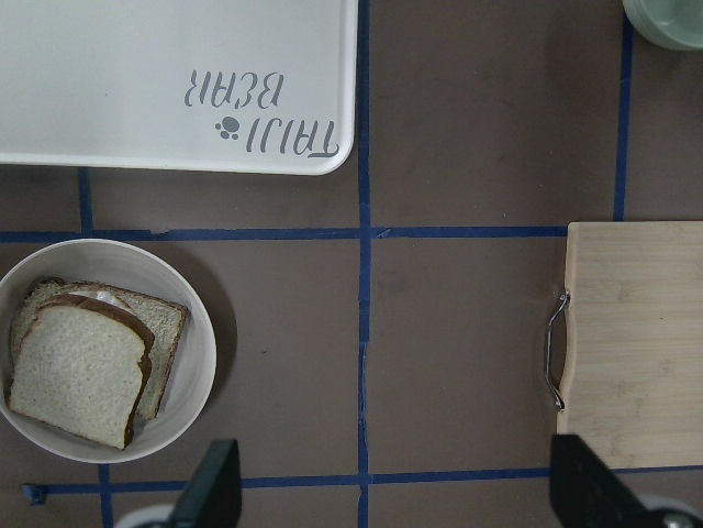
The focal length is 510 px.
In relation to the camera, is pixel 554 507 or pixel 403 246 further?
pixel 403 246

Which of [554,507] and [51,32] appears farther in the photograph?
[51,32]

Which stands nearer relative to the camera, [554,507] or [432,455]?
[554,507]

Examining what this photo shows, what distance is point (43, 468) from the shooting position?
47.6cm

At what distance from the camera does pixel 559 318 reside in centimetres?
48.2

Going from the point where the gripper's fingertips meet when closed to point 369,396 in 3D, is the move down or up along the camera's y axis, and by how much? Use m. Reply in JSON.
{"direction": "down", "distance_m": 0.069}

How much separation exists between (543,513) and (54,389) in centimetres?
47.5

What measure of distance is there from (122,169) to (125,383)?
0.600 ft

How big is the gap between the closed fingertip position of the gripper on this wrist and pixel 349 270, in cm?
31.1

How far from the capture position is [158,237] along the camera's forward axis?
452mm

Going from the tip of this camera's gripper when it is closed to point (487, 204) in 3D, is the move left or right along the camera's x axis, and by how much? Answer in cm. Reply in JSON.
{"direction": "right", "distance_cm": 10.8}

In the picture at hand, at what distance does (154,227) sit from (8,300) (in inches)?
5.45

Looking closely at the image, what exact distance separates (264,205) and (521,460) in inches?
13.80

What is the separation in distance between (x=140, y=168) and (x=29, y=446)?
28.2 centimetres

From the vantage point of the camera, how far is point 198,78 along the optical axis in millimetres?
435

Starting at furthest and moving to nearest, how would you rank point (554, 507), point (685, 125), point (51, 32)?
point (685, 125)
point (51, 32)
point (554, 507)

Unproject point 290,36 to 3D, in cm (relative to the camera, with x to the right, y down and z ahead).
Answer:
(-5.8, -19.1, 43.4)

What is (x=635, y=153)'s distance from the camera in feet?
1.536

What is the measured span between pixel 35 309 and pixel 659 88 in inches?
23.29

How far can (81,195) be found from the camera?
0.444m

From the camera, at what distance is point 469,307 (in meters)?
0.477

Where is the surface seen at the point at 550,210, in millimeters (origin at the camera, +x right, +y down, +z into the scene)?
(179, -46, 470)

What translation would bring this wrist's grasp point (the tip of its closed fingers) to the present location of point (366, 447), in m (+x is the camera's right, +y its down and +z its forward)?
(-0.003, 0.119, 0.329)

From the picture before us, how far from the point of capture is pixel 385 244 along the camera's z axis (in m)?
0.465

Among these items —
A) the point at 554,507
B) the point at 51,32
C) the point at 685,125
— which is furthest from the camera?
the point at 685,125

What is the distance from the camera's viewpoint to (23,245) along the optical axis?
44.8cm

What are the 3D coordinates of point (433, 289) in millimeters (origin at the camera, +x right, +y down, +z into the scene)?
(70, 27, 473)
